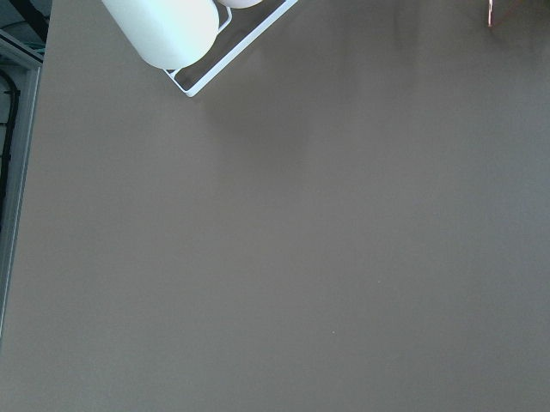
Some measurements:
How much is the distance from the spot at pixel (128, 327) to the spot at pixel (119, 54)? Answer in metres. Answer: I get 0.275 metres.
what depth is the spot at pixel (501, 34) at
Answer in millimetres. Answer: I'd estimate 368 millimetres.
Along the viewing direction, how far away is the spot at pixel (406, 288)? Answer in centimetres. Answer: It's about 36.3 centimetres away.
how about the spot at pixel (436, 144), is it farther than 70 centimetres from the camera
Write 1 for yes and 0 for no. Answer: 0
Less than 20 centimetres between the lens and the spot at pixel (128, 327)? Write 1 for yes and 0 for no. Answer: 0
